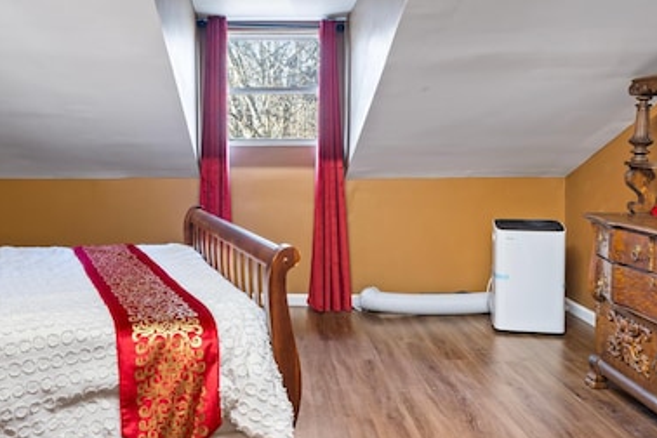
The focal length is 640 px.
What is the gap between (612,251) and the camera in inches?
125

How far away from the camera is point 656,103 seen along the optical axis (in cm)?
370

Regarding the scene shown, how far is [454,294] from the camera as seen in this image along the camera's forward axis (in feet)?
15.1

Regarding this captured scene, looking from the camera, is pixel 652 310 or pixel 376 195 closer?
pixel 652 310

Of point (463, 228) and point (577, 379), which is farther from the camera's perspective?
point (463, 228)

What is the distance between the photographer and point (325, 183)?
4433 millimetres

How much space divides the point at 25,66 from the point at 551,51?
2.68m

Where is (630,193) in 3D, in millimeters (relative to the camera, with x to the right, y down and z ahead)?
(1754, -163, 4024)

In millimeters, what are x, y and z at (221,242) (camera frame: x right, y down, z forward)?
(-462, 99, 2717)

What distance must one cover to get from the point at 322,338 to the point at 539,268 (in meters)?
1.42

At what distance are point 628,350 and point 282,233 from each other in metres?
2.28

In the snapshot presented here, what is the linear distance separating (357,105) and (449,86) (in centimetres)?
77

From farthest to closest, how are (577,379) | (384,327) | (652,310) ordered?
(384,327) > (577,379) > (652,310)

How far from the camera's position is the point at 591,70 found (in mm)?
3461

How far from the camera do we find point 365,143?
13.5 feet

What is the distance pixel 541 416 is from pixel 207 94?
9.00 ft

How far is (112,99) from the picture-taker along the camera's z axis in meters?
3.45

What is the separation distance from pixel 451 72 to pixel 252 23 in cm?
165

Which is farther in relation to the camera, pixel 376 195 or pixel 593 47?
pixel 376 195

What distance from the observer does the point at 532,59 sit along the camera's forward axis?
334 cm

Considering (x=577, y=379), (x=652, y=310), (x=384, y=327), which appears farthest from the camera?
(x=384, y=327)

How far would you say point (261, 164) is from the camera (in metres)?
4.52

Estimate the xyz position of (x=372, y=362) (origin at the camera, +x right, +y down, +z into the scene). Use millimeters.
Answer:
(221, 753, 3528)
